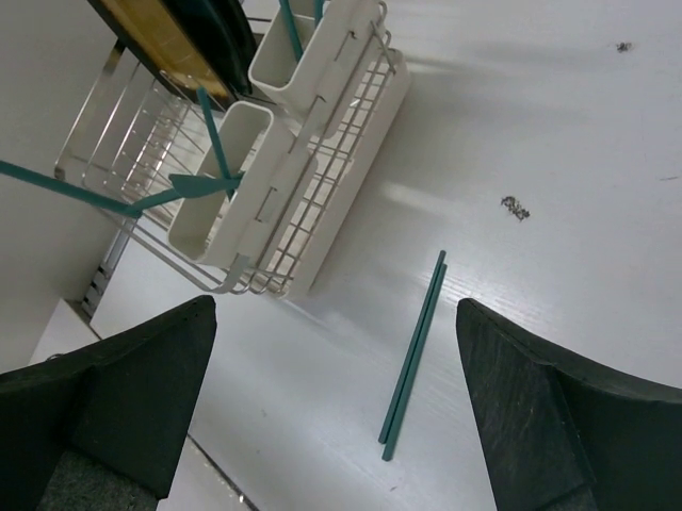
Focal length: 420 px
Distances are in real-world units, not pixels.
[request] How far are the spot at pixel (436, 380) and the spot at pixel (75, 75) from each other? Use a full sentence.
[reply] The spot at pixel (436, 380) and the spot at pixel (75, 75) sit about 66.9 centimetres from each other.
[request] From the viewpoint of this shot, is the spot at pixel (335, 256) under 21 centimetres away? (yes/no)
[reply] no
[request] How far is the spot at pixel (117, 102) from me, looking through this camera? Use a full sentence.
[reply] Along the camera's viewing axis, the spot at pixel (117, 102) is 58.0 centimetres out.
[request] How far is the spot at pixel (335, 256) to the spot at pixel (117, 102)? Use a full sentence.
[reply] The Euclidean distance from the spot at pixel (335, 256) to the spot at pixel (117, 102) measures 39.3 centimetres.
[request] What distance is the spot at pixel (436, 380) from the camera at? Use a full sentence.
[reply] From the lens, the spot at pixel (436, 380) is about 37.5 centimetres away.
